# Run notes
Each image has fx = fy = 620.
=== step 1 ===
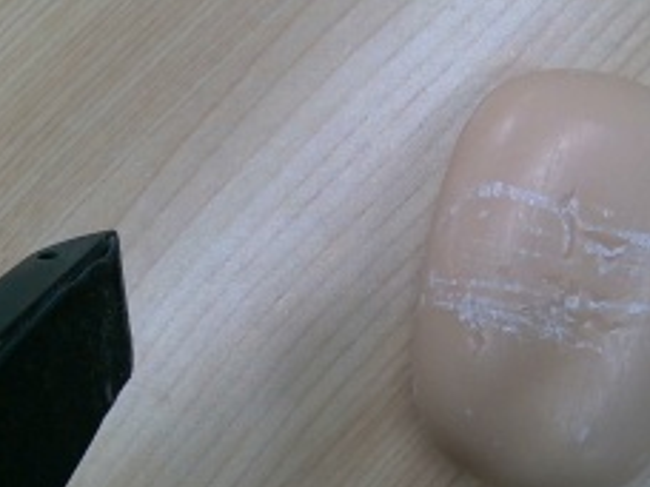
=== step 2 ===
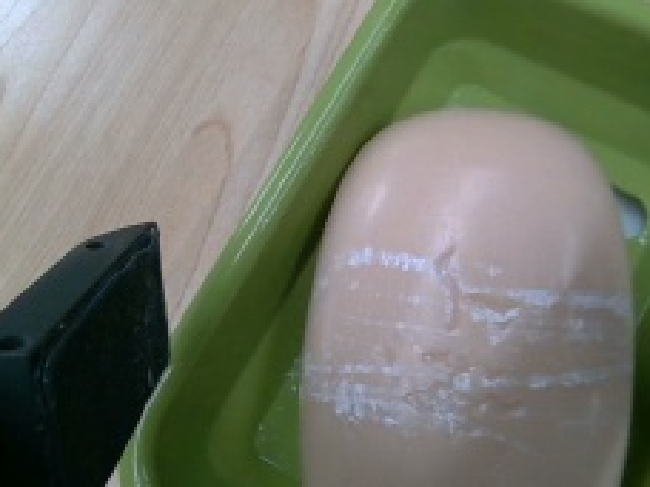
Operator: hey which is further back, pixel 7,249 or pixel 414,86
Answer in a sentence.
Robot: Comparing pixel 414,86 and pixel 7,249, the more distant object is pixel 7,249.
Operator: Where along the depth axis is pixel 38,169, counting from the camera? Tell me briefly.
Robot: Pixel 38,169 is at a depth of 16.8cm.
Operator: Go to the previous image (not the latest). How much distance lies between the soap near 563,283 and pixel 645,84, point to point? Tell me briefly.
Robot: Going straight from the soap near 563,283 to pixel 645,84 covers 6.3cm.
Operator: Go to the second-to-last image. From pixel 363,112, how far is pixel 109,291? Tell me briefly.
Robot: The straight-line distance between pixel 363,112 and pixel 109,291 is 8.9cm.
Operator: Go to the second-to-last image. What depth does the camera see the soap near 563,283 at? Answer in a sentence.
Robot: The camera sees the soap near 563,283 at a depth of 12.0cm.
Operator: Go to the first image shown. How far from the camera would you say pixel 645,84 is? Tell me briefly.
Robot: The image puts pixel 645,84 at a depth of 14.8cm.
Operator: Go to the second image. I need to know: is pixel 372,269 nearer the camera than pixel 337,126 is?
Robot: Yes
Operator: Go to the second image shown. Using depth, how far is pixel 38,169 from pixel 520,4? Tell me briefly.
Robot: The real-world distance between pixel 38,169 and pixel 520,4 is approximately 12.7cm.
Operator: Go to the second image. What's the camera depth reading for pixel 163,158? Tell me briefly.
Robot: The distance from the camera to pixel 163,158 is 16.2cm.
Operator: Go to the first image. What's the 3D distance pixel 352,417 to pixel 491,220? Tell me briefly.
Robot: From pixel 352,417 to pixel 491,220 it is 6.0cm.
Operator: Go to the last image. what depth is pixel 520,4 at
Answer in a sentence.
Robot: Relative to the camera, pixel 520,4 sits at a depth of 12.0cm.
